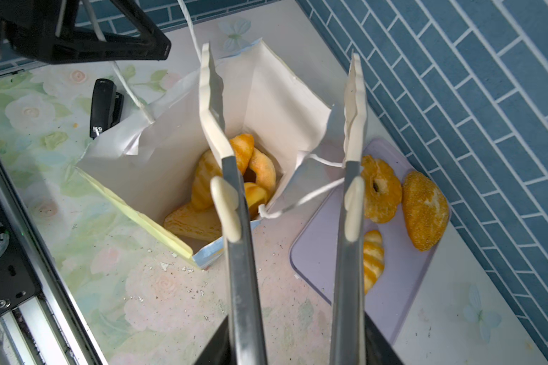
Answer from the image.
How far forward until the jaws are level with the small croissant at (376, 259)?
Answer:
About 12.3 in along the axis.
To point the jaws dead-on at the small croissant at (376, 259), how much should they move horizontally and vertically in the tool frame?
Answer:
Shift 6.8 in right and 10.1 in down.
